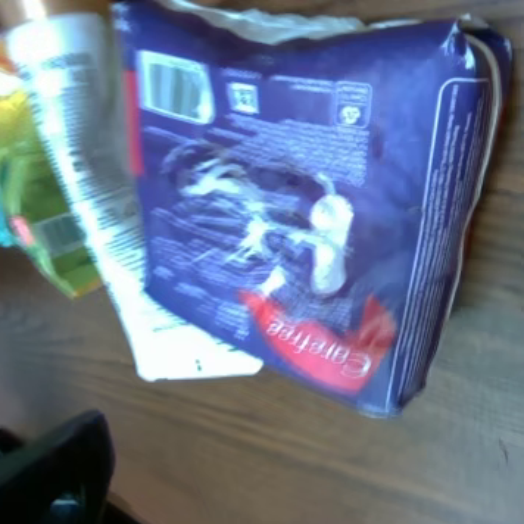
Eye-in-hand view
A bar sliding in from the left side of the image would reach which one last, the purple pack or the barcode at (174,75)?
the purple pack
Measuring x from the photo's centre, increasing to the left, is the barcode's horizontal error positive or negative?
positive
